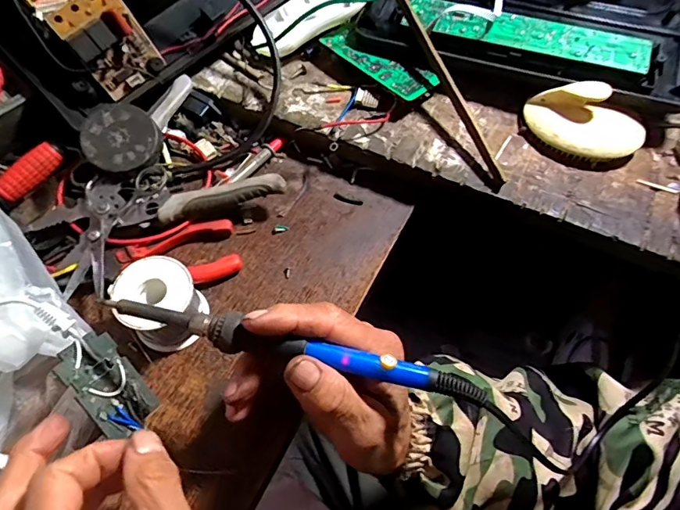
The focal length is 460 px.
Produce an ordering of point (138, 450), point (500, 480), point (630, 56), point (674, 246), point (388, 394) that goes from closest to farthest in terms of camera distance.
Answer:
point (138, 450)
point (388, 394)
point (500, 480)
point (674, 246)
point (630, 56)

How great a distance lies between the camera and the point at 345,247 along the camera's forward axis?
0.379m

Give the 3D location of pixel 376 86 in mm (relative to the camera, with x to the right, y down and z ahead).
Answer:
(32, -150, 412)

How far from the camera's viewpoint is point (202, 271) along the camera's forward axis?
35.2 cm

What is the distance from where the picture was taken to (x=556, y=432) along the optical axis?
353 mm

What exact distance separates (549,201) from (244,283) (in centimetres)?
24.7

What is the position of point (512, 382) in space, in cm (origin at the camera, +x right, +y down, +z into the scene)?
(13.7, 10.1, 36.8)

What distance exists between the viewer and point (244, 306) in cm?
35.0

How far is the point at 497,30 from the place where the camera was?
0.408m

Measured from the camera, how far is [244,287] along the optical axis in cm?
36.0

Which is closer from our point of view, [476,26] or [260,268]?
[260,268]

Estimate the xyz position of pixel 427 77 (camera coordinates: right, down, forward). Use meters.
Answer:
(0.077, -0.156, 0.406)

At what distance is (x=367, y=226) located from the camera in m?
0.390

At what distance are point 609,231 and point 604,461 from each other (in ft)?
0.556

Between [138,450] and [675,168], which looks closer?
[138,450]

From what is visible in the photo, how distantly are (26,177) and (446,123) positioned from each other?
348 mm

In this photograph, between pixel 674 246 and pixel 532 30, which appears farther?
pixel 532 30

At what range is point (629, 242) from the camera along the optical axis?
34.6 cm

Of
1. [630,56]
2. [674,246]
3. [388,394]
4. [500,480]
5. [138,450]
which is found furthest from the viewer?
[630,56]

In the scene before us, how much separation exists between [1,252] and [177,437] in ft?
0.517

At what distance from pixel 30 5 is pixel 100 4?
0.162ft

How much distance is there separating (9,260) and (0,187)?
4.50 inches

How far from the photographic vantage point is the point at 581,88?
1.208 feet
